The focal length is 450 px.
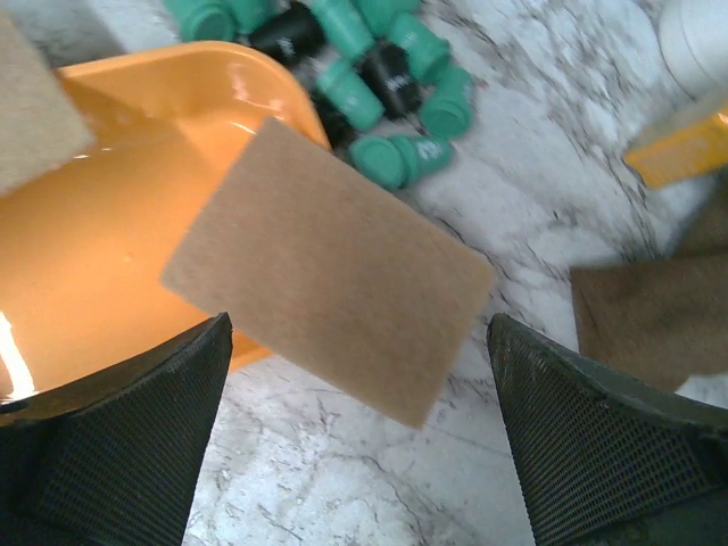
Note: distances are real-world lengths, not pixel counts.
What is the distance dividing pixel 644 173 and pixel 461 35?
185mm

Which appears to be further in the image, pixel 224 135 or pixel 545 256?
pixel 545 256

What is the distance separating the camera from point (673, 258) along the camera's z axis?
32.0 centimetres

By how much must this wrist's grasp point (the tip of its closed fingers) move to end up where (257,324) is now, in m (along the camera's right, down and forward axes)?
(-0.045, 0.005, 0.059)

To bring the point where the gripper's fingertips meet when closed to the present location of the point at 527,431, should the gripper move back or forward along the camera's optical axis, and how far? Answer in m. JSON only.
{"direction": "back", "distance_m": 0.034}

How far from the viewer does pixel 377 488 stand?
0.29 m

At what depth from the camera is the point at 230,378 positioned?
0.28 m

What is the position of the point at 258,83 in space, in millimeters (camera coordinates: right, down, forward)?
(-58, -104, 240)

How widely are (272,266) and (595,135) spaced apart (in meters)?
0.30

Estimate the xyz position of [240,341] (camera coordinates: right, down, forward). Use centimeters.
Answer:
(-6.2, 3.3, 22.0)

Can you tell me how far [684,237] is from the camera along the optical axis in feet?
1.20

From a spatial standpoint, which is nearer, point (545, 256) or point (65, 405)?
point (65, 405)

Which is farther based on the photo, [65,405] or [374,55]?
[374,55]

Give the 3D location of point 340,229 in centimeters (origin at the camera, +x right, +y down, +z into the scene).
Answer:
(-1.3, -2.3, 22.2)

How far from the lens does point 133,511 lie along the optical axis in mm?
86

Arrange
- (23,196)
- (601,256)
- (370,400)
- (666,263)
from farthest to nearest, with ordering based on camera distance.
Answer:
(601,256) → (666,263) → (23,196) → (370,400)

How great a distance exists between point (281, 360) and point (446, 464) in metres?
0.13

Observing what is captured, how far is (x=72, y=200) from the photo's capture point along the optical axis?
26.2 centimetres

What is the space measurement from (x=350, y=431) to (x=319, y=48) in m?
0.25

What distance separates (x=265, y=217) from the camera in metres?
0.21

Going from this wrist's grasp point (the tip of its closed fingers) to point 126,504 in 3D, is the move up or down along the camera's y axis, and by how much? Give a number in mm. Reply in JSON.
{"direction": "down", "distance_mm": 25}

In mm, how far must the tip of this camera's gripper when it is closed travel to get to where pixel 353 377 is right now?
76

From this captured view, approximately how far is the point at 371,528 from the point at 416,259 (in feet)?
0.59

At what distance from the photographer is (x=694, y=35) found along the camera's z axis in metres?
0.36

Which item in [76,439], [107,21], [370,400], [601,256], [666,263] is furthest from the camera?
[601,256]

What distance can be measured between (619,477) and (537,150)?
1.044ft

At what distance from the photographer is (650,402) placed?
0.08 meters
